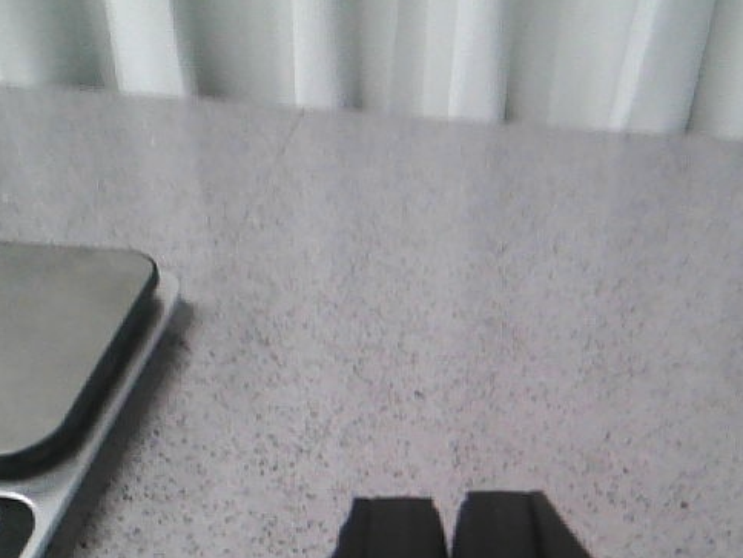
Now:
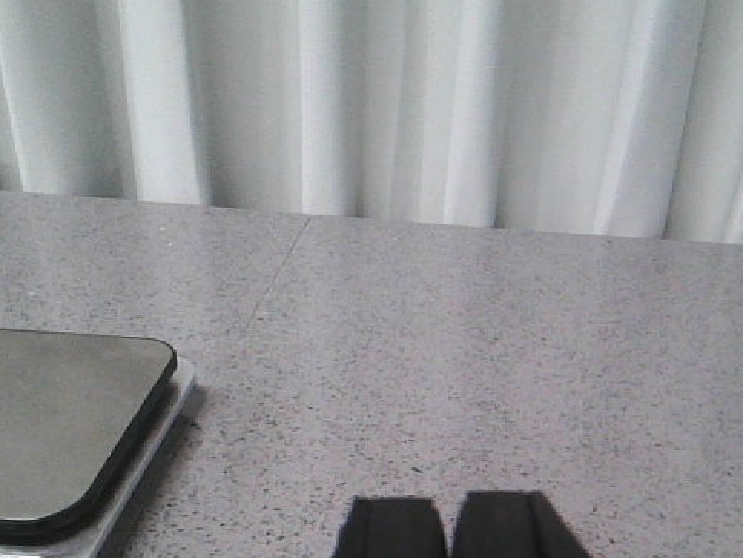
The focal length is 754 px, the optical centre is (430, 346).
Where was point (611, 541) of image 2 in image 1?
[625, 471]
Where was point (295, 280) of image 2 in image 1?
[288, 182]
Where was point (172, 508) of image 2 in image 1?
[159, 435]
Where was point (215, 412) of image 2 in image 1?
[204, 330]
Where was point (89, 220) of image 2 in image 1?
[66, 115]
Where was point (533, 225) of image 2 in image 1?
[545, 119]
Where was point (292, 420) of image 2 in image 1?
[286, 339]
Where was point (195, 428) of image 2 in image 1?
[183, 347]
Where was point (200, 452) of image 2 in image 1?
[188, 374]
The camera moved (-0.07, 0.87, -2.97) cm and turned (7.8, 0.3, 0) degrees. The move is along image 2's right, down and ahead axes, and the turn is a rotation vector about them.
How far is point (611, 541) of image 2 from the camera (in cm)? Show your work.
Match in image 1: (625, 471)
Lens distortion: small
With the camera's turn undone = (625, 471) rotated by (-7.8, -0.3, 0) degrees = (627, 579)
Parallax in y = 579 − 541 = 38 px
Pixels from centre = 579 − 346 = 233 px
Depth = (focal length × move down − pixels from centre × move ahead) ÷ parallax = (754 × 0.87 − 233 × (-2.97)) ÷ 38 = (655.98 − (-692.01)) ÷ 38 = 1347.99 ÷ 38 = 35.5 cm
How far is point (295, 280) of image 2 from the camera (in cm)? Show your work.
Match in image 1: (288, 182)
Lens distortion: small
With the camera's turn undone = (288, 182) rotated by (-7.8, -0.3, 0) degrees = (287, 287)
Parallax in x = 287 − 295 = -8 px, too small to triangulate
Estimated depth ≈ 57.1 cm
